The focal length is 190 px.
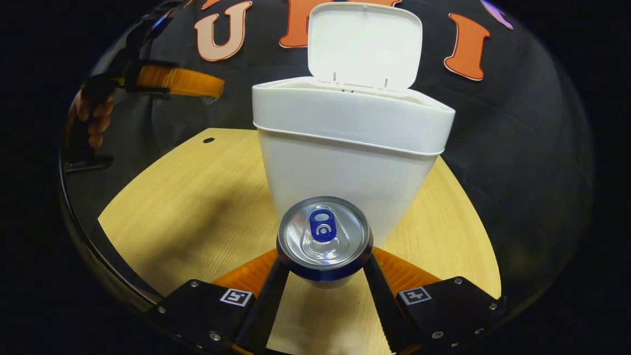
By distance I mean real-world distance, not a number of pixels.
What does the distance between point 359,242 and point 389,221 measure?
13.9 centimetres

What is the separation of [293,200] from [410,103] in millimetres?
195

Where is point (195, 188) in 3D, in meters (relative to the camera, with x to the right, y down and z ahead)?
(-0.335, 0.036, 0.419)

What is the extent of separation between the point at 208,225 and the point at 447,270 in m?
0.51

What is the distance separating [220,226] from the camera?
1.084 ft

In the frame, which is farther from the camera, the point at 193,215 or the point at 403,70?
the point at 193,215

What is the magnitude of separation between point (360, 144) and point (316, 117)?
4.8cm

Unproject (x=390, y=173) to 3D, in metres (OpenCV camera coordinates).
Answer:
(0.074, -0.004, 0.167)

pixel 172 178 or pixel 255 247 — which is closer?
pixel 255 247

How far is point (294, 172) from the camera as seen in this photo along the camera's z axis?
0.21 metres

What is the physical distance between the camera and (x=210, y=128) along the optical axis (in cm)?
75.5

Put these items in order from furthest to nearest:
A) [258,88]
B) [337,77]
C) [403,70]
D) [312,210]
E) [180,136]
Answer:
[180,136] > [337,77] > [403,70] > [258,88] > [312,210]

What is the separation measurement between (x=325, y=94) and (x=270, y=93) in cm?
5.5

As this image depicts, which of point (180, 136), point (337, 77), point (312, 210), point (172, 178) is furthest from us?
point (180, 136)

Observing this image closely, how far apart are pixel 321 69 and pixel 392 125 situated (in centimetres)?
24.3

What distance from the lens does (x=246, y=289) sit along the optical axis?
0.266ft

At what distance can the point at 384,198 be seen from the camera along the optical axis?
0.19 meters

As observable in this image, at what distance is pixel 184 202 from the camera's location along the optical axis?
1.225 ft

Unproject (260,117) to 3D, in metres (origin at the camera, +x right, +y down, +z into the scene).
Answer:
(-0.059, -0.071, 0.175)

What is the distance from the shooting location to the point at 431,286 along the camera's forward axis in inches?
2.47

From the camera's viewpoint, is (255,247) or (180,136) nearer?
(255,247)

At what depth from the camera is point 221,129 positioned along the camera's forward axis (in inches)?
28.88

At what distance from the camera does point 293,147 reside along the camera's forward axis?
0.600 feet
